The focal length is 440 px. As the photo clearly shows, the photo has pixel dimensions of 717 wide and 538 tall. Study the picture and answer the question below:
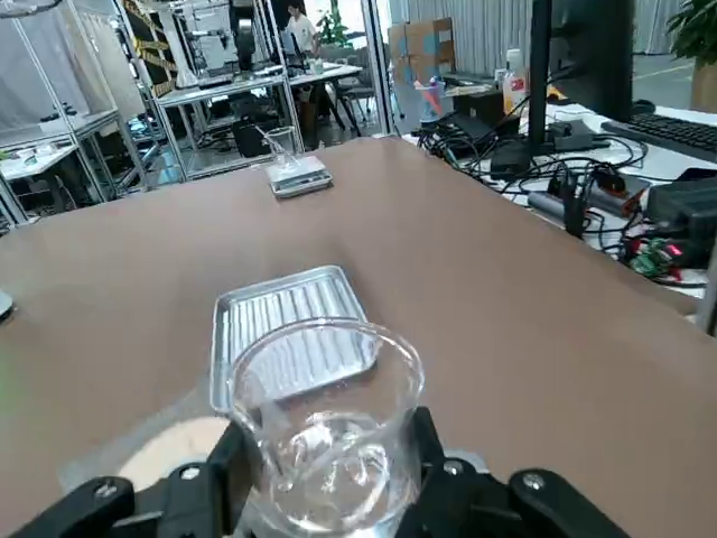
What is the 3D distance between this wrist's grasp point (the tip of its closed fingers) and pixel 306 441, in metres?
0.013

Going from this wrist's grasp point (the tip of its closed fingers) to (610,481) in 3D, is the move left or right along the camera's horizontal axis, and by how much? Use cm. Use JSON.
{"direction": "right", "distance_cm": 20.5}

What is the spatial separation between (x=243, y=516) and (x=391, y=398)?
9.7 cm

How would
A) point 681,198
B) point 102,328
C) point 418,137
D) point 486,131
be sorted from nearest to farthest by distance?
point 681,198 → point 102,328 → point 486,131 → point 418,137

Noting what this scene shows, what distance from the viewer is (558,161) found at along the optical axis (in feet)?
3.192

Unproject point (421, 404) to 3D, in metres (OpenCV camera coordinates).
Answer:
(0.062, 0.134, 0.436)

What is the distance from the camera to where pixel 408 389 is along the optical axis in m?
0.175

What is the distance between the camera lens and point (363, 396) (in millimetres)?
184

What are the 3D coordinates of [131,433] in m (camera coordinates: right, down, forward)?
(-0.248, 0.176, 0.468)

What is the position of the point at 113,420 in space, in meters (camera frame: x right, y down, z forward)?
(-0.280, 0.171, 0.490)

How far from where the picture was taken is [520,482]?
0.098 m

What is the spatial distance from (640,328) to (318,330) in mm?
434

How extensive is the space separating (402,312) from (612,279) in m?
0.274

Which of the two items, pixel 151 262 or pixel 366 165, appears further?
pixel 366 165

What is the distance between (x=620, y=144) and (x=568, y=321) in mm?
714

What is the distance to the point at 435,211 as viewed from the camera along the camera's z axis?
2.765 feet

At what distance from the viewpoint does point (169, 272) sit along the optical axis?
0.801 meters

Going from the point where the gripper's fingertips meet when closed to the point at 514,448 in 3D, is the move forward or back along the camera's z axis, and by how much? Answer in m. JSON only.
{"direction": "forward", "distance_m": 0.220}

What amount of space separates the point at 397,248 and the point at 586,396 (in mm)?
391

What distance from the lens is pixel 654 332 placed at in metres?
0.467

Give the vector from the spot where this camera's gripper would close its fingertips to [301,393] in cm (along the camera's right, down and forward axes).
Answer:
(-1.6, -0.2, 2.8)

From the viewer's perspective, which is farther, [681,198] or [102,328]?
[102,328]

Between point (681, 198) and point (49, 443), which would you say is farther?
point (681, 198)

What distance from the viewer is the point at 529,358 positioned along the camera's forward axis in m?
0.466

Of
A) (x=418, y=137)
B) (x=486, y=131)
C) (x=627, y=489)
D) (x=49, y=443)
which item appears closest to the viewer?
(x=627, y=489)

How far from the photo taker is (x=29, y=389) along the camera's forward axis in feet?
1.858

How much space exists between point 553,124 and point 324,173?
59.6cm
